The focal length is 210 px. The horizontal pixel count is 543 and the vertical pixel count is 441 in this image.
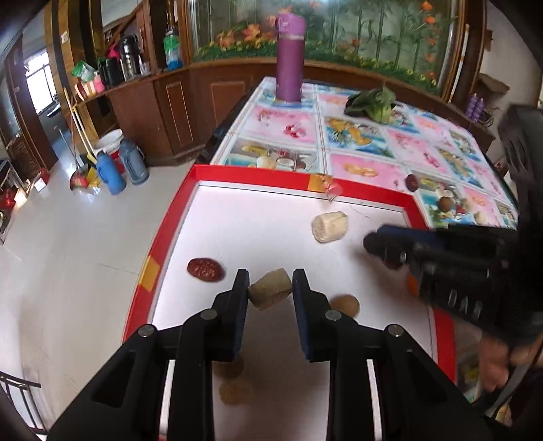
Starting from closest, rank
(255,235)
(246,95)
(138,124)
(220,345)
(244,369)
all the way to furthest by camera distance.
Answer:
(220,345) → (244,369) → (255,235) → (246,95) → (138,124)

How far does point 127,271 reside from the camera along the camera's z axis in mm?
930

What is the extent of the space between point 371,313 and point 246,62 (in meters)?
1.297

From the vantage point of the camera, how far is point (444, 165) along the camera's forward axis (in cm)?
31.1

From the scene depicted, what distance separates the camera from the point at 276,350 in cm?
13.0

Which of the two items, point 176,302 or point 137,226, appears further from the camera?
point 137,226

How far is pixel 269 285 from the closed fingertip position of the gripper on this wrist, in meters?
0.026

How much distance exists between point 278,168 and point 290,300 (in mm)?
172

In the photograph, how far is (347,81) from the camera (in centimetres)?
97.4

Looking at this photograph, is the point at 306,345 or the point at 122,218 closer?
the point at 306,345

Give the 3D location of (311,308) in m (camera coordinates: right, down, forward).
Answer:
(0.018, 0.037, 0.084)

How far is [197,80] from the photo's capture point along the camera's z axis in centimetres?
104.1

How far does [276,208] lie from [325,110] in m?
0.328

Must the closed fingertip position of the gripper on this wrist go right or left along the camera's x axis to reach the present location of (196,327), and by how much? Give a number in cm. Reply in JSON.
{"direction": "left", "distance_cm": 2.7}

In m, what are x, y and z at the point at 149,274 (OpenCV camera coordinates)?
(-0.092, 0.039, 0.139)

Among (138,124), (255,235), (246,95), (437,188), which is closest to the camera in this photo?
(255,235)

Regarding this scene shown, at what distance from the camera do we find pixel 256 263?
173 mm

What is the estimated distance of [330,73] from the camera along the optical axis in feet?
3.117

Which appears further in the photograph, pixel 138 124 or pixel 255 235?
pixel 138 124

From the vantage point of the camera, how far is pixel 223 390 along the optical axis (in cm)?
10.0

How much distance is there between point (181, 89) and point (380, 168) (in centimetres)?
131.4

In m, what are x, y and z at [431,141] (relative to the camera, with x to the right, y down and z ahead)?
(0.405, -0.204, 0.372)

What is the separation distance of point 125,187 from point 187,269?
62.45 inches

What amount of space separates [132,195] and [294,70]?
138.6 cm

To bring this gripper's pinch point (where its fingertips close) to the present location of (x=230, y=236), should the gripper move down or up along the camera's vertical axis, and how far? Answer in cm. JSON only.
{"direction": "up", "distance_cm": 2.3}

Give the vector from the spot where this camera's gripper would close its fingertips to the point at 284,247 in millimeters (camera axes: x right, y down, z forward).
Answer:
(14, -14, 54)

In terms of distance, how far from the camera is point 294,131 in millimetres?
332
